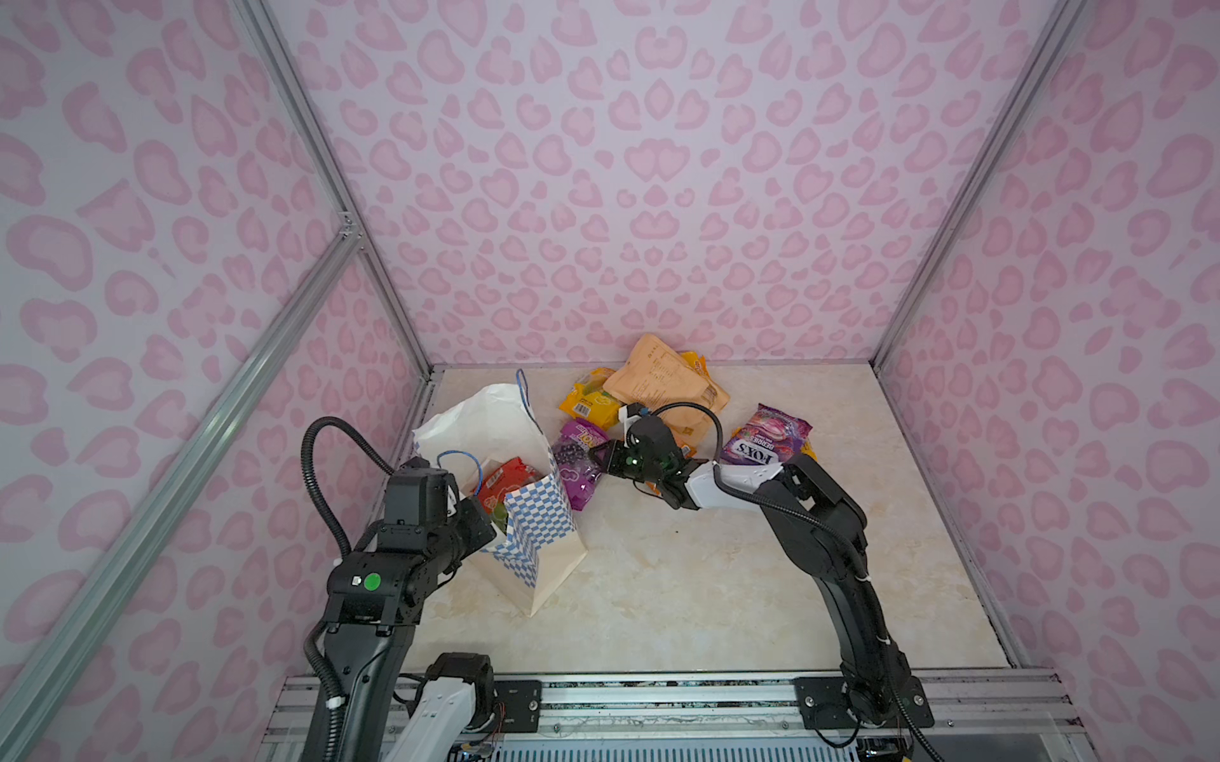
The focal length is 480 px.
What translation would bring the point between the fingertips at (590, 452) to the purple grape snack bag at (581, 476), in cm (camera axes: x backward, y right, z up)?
5.5, -1.4, -4.1
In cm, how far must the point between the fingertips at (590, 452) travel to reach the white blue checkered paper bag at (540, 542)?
22.8
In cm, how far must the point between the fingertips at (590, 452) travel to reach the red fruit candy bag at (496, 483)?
19.5
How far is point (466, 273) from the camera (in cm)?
104.9
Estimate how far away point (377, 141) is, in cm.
84.2
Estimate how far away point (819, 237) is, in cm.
100.4
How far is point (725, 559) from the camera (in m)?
0.91
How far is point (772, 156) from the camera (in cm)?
88.5
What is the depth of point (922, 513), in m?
0.98
